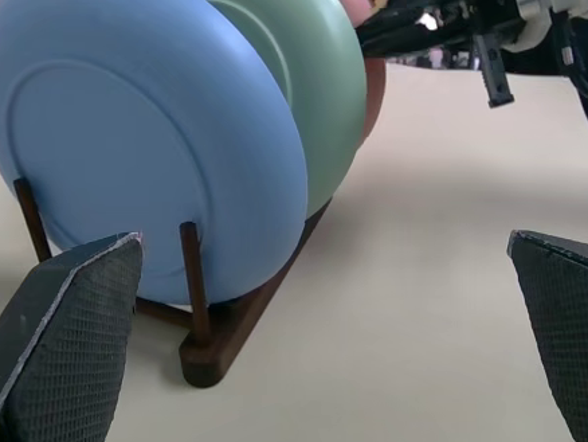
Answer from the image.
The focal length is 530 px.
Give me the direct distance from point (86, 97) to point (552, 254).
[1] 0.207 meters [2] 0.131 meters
[1] 0.207 meters
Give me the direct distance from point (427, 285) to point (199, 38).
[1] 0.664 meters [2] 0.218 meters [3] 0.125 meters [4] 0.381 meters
[2] 0.218 meters
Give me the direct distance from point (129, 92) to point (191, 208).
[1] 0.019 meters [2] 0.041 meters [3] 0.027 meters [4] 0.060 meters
[4] 0.060 meters
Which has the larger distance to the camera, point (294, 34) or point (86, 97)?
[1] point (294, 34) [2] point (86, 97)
[1] point (294, 34)
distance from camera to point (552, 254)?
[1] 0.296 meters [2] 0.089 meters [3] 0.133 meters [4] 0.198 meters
[2] 0.089 meters
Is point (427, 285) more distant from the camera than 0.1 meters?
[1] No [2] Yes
[2] Yes
